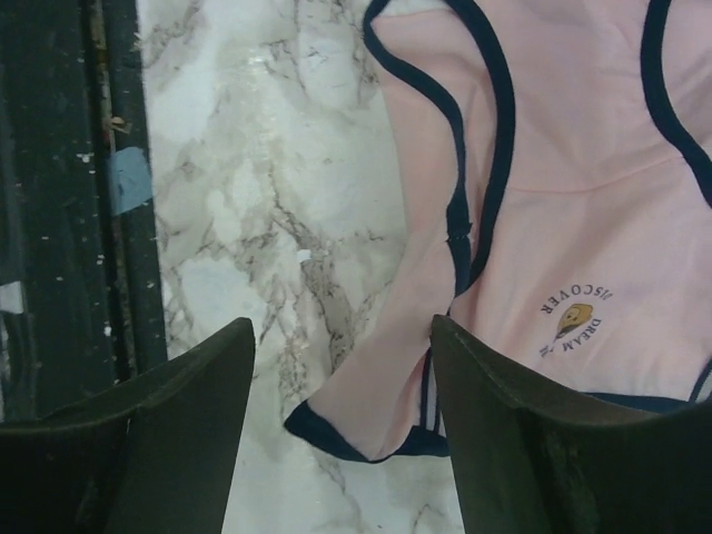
Next: depth of the spot at (478, 264) minus depth of the spot at (414, 308). [cm] No need to be exact. Digits only.
=> 4
Compute the depth of the spot at (312, 92) in camera coordinates. [cm] No need to be exact. Digits only.
=> 21
Looking at this photo, what's the depth of the spot at (461, 65)? [cm] No need to be exact. Digits only.
=> 20
